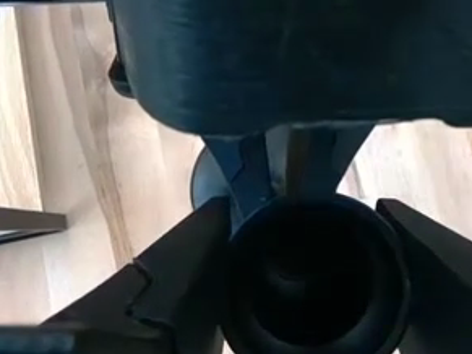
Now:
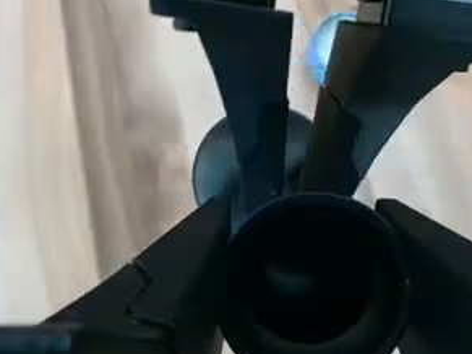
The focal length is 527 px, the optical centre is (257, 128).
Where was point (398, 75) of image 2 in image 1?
moved
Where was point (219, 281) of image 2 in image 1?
on the gripper
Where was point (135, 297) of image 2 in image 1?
on the gripper
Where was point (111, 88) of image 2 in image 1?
out of view
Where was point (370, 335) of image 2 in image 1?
on the gripper
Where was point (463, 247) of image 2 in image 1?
on the gripper
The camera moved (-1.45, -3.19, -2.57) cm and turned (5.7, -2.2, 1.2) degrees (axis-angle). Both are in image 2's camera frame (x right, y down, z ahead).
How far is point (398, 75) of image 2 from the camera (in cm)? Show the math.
In image 1: it moved, so can't triangulate
Depth ~ 11.4 cm
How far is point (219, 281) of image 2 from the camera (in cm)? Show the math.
In image 1: it moves with the camera, so can't triangulate
Depth ~ 8.5 cm
